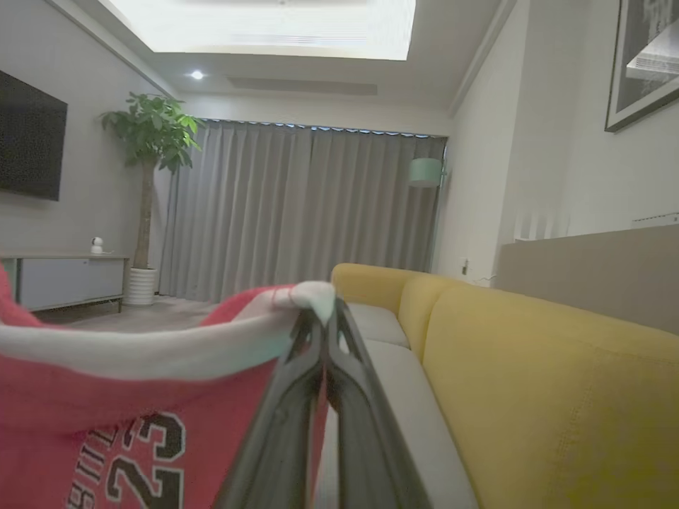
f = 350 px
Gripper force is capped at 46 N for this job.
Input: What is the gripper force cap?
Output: 46 N
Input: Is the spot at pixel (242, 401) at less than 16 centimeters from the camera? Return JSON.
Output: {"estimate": true}
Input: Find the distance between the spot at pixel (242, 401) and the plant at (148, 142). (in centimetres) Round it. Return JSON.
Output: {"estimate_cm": 374}
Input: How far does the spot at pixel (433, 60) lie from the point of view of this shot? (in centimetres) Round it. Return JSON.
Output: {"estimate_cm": 304}
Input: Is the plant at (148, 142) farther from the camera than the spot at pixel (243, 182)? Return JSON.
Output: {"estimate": false}
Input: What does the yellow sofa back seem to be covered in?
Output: Soft fabric
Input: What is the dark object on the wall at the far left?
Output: Television
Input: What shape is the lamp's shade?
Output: The lamp's shade is roughly cylindrical.
